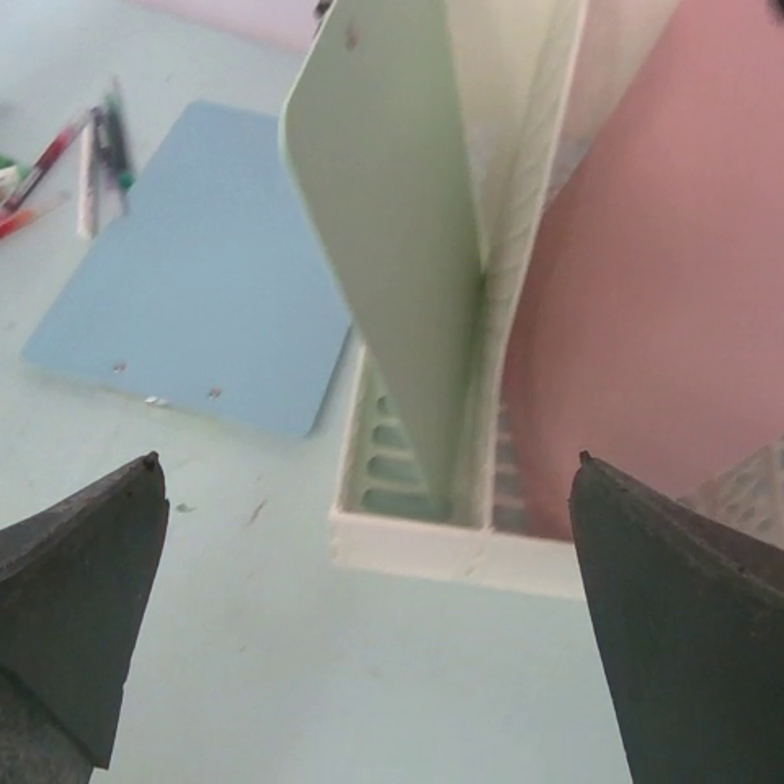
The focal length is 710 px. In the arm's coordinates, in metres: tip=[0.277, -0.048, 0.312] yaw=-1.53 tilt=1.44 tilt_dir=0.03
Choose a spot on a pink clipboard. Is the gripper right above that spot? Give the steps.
Pink clipboard: at (757, 265)
Where the gripper would land: (341, 690)
Gap right in the picture ≈ 0.167 m
Gap up in the picture ≈ 0.133 m
Picture right, in the arm's axes = (cos(yaw), sin(yaw)) = (cos(-1.53), sin(-1.53)) = (0.041, -0.999)
Picture up, in the arm's axes = (-sin(yaw), cos(yaw)) = (0.999, 0.041)
Move = gap right × picture right + gap up × picture up = 0.167 × (0.041, -0.999) + 0.133 × (0.999, 0.041) = (0.140, -0.161) m
New position = tip + move = (0.277, -0.048) + (0.140, -0.161) = (0.417, -0.209) m
Distance to move = √(0.140² + (-0.161)²) = 0.213 m
Lined up (within 0.02 m)? 0.213 ≥ 0.02, so no
